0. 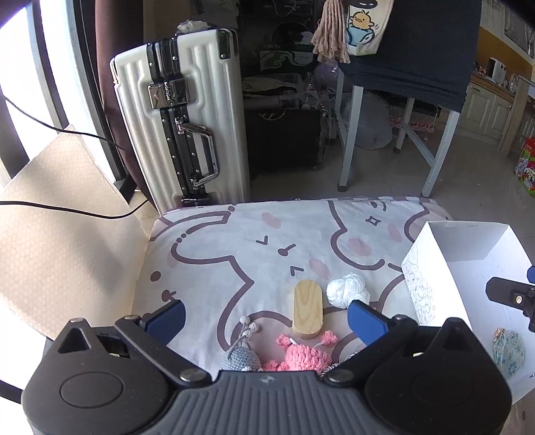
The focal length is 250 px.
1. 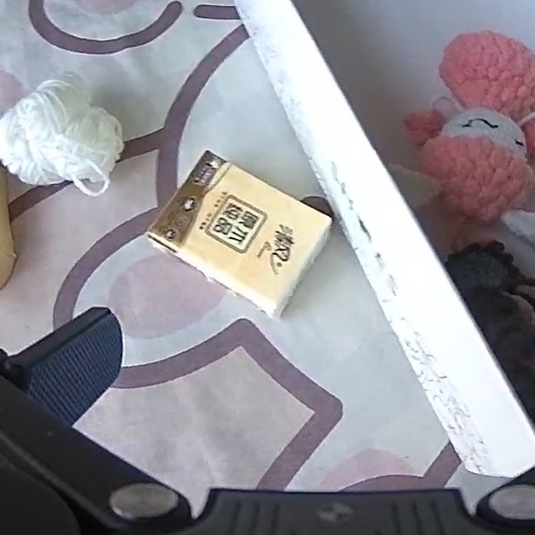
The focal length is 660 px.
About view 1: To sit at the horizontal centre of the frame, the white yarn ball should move right.
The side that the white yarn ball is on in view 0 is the right.
